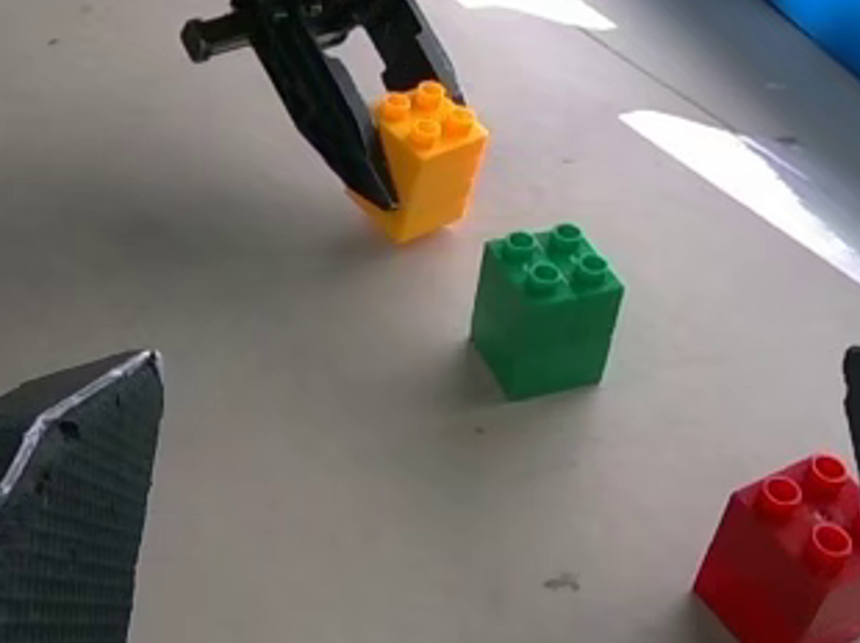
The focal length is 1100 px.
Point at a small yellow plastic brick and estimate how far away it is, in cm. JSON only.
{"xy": [434, 137], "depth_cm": 35.3}
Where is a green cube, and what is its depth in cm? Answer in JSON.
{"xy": [550, 295], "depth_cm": 30.8}
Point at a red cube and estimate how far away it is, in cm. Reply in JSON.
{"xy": [792, 580], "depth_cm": 24.6}
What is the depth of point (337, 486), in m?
0.290
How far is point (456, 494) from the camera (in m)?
0.292
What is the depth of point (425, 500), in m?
0.289
